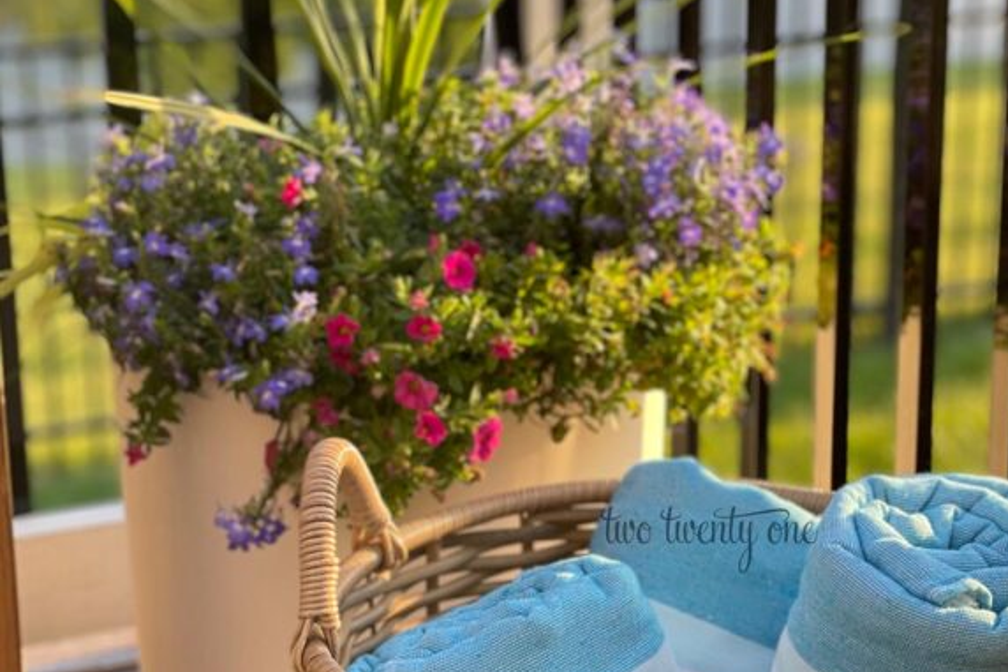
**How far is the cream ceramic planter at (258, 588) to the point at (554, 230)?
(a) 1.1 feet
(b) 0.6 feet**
(a)

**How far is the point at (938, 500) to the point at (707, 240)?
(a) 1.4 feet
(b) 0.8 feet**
(a)

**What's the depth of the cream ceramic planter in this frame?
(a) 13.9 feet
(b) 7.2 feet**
(b)

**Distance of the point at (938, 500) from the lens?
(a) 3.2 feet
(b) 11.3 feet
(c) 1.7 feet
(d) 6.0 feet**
(d)

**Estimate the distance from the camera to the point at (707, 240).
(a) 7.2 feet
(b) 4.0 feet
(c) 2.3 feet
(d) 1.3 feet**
(a)

